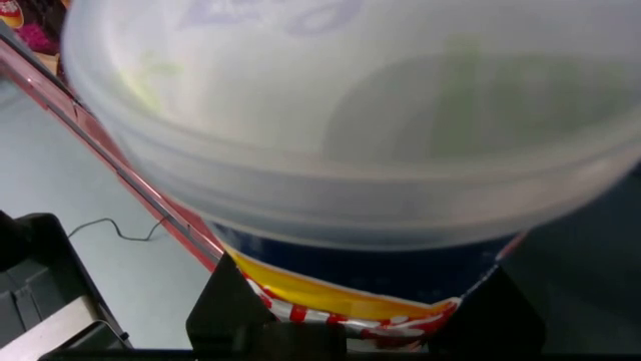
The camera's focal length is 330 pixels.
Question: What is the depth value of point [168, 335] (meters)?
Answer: 1.103 meters

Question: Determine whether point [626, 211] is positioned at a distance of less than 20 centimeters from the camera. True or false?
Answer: false

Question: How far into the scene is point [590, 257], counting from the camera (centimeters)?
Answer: 28.1 centimeters

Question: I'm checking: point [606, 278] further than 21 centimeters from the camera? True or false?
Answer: true

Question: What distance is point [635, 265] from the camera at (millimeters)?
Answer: 274 millimeters

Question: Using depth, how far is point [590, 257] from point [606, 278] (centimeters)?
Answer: 1.9 centimeters

